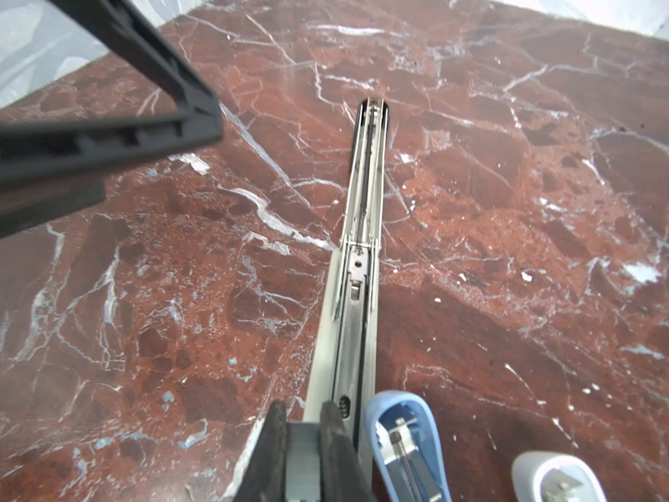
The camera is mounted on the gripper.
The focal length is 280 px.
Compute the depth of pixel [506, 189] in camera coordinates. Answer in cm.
About 24.8 cm.
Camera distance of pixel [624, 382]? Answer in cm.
Its depth is about 17.8 cm.
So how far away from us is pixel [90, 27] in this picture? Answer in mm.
About 58 mm from the camera.
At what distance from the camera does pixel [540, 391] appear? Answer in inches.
It's 6.7 in away.
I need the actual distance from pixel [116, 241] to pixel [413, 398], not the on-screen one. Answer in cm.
roughly 21.3 cm
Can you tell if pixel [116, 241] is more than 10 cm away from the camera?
Yes.
